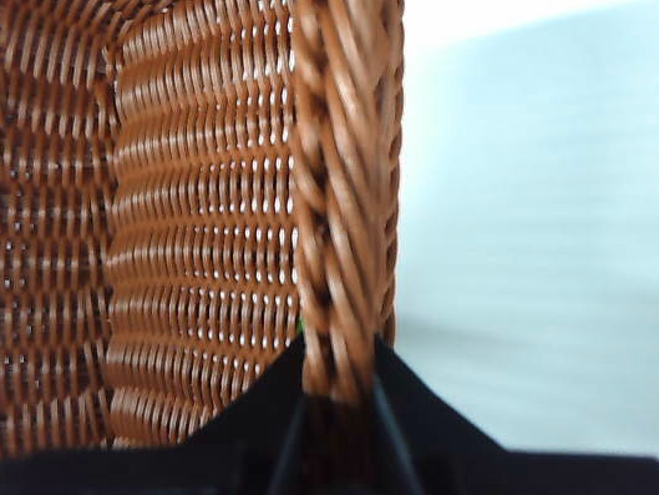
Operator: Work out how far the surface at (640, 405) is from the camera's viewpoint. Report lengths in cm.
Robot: Maybe 25.0 cm.
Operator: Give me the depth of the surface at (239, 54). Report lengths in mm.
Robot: The camera is 208 mm from the surface at (239, 54).
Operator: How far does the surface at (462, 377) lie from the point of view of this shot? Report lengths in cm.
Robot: The camera is 30.4 cm from the surface at (462, 377).
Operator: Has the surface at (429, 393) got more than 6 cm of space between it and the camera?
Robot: Yes.
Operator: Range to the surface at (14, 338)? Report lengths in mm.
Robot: Estimated at 232 mm.
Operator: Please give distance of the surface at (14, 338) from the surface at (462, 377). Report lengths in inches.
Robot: I'd say 8.4 in.
